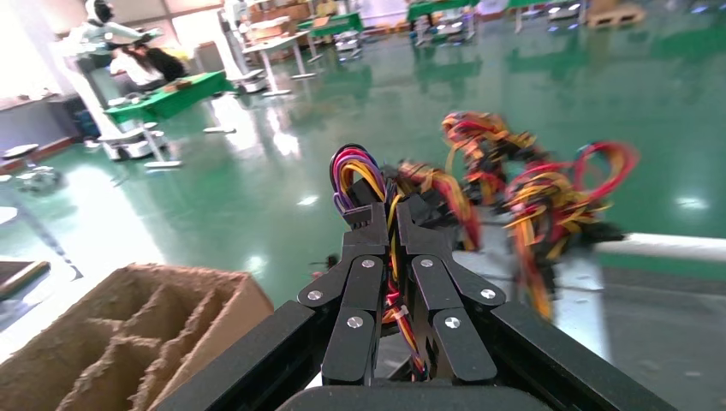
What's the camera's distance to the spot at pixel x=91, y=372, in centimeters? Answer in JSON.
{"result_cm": 46.7}

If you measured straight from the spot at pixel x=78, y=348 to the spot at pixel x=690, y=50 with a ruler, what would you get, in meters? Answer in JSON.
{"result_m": 5.665}

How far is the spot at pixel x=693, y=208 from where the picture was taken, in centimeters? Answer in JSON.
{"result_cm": 213.0}

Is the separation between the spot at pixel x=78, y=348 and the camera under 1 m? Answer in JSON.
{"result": true}

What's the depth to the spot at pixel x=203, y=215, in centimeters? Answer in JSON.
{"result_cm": 297.0}

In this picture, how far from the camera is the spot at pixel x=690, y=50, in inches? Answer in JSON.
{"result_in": 160.2}

